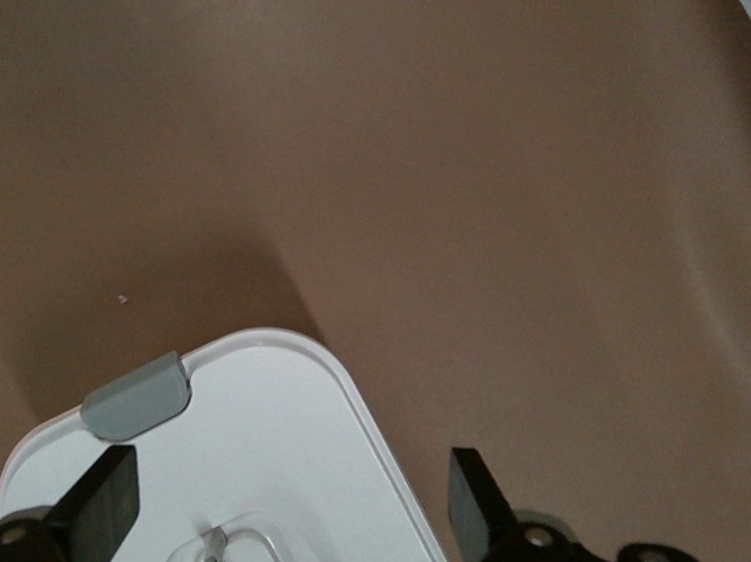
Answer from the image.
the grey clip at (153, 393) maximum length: 6.6 centimeters
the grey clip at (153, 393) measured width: 3.5 centimeters
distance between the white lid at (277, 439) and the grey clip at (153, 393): 7.8 centimeters
